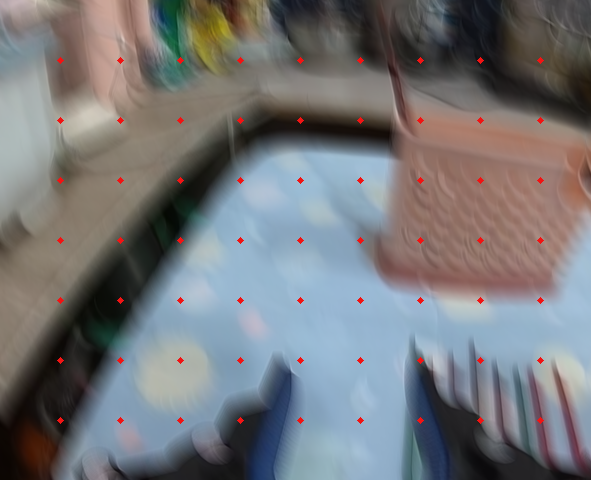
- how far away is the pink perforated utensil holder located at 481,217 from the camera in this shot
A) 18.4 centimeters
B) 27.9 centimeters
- B
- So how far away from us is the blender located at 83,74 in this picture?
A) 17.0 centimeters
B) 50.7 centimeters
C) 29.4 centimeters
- B
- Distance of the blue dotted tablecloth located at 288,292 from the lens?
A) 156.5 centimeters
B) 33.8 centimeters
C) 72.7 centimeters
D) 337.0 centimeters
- B
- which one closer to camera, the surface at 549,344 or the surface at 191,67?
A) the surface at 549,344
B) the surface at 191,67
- A
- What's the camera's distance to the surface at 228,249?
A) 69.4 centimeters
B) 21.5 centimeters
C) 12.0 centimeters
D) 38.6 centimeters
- D
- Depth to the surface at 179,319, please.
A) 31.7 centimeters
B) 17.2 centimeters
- A
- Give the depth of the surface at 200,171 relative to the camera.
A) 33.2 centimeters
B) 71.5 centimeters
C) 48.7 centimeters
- B
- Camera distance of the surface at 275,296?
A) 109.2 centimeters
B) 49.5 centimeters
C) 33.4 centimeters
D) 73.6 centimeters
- C
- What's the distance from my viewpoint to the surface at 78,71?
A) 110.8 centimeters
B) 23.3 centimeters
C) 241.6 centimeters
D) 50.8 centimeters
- D
